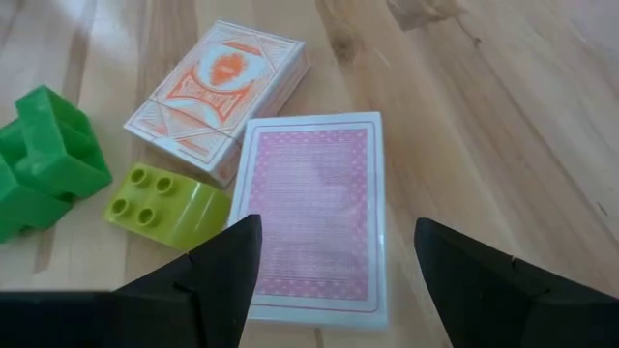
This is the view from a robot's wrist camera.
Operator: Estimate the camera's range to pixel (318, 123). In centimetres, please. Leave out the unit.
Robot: 14.6
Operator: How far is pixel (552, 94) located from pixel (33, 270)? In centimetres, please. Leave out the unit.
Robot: 27.9
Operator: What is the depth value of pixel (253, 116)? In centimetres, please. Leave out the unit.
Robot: 15.9
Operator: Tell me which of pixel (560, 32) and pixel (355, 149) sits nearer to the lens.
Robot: pixel (355, 149)
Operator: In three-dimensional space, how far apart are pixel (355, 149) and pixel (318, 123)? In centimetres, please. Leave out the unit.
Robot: 2.4
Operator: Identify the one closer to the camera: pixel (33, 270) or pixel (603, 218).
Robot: pixel (603, 218)
